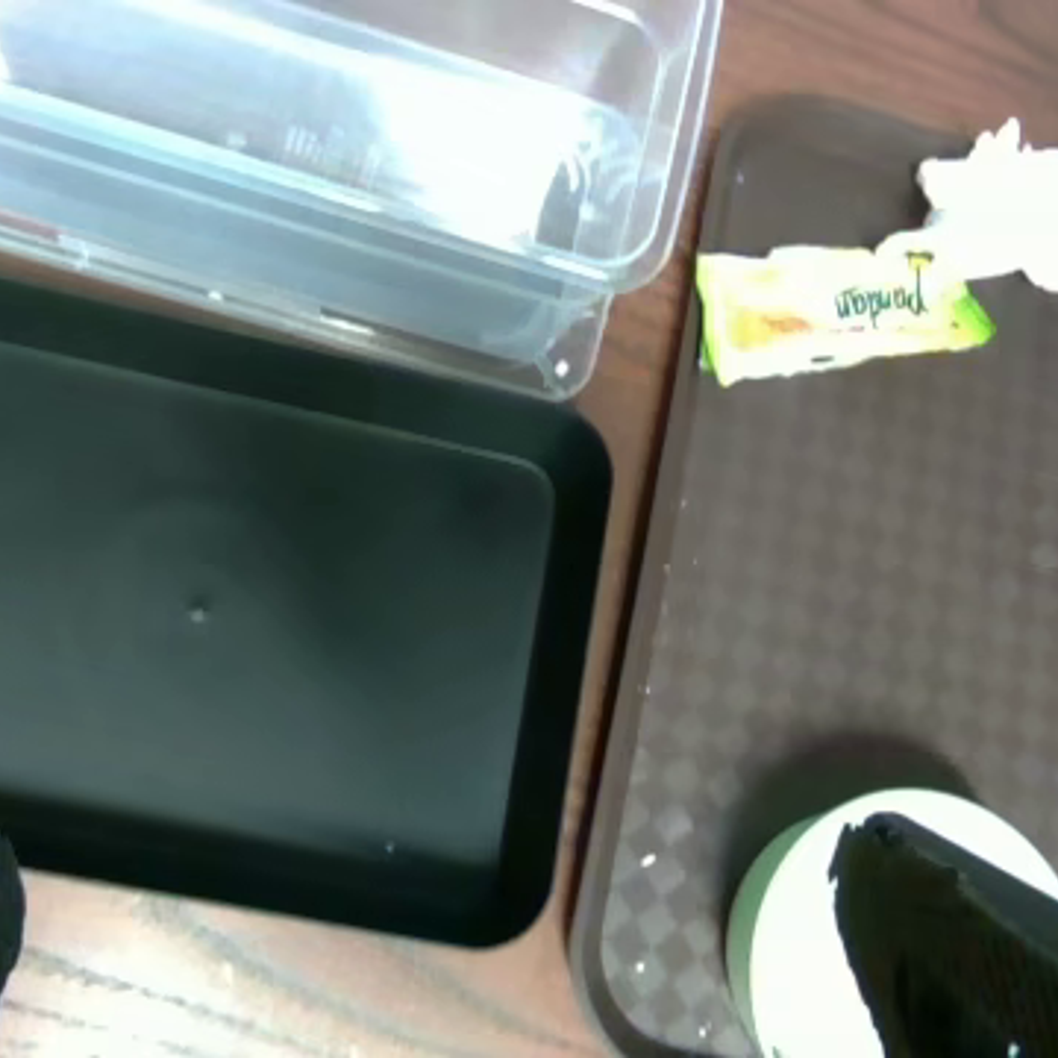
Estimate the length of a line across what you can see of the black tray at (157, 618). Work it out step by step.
Actual size ≈ 19.4 cm
Opposite edges: (105, 877), (203, 330)
Size in pixels = √((203 - 105)² + (877 - 330)²) = 556 px
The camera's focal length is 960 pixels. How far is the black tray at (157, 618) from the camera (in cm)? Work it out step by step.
Depth = focal length · actual size / size in pixels = 960 · 19.4 / 556 = 33.5 cm
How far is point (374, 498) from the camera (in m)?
0.363
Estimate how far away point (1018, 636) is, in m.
0.388
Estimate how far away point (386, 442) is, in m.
0.369
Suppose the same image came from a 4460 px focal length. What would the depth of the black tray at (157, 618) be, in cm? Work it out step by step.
Depth = focal length · actual size / size in pixels = 4460 · 19.4 / 556 = 155.6 cm
